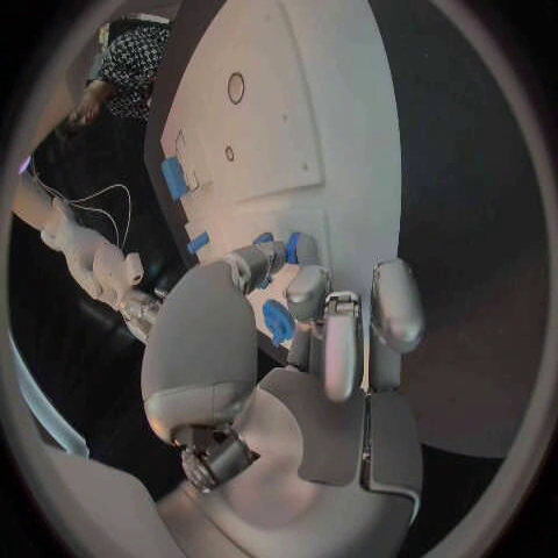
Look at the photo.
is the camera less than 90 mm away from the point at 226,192 no
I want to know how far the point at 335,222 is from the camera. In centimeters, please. 10.9
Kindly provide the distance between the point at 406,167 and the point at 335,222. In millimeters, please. 57
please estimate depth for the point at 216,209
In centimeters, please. 20.1
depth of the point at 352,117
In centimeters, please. 6.7
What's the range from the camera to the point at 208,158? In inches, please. 6.2
